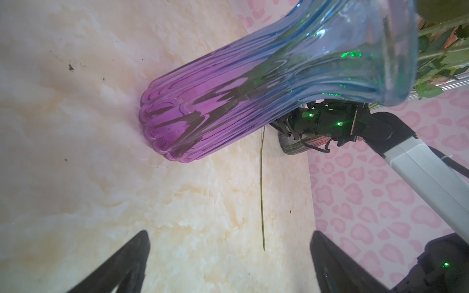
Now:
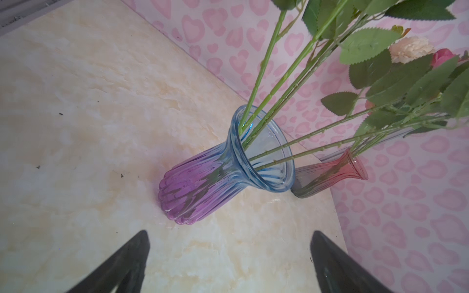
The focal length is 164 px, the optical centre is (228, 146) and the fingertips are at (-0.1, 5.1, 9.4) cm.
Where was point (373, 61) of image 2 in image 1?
out of view
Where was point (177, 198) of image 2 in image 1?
[166, 123]
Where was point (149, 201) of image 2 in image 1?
[124, 122]
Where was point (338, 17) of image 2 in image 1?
out of view
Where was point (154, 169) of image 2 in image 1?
[130, 75]
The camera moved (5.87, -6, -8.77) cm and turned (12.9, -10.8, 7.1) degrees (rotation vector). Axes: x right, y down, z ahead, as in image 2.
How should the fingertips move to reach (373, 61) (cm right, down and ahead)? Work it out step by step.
Same point in image 1: out of view, so can't triangulate
Depth: about 21.1 cm
Right of the camera: about 18.7 cm
Down from the camera: about -10.2 cm
Offset = (right, down, depth) - fingertips = (18.7, -10.2, 21.1) - (-0.1, 5.1, 9.4) = (18.8, -15.3, 11.7) cm
If I closed now, would that point be between the fingertips? no
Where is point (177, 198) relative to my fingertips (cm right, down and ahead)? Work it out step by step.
Same point in image 1: (166, 123)
Lens distortion: small, but non-square pixels can throw off triangulation
Depth: about 25.2 cm
Right of the camera: about -7.8 cm
Down from the camera: about 7.6 cm
Offset = (right, down, depth) - fingertips = (-7.8, 7.6, 25.2) - (-0.1, 5.1, 9.4) = (-7.7, 2.5, 15.8) cm
If I closed now, would that point be between the fingertips? no
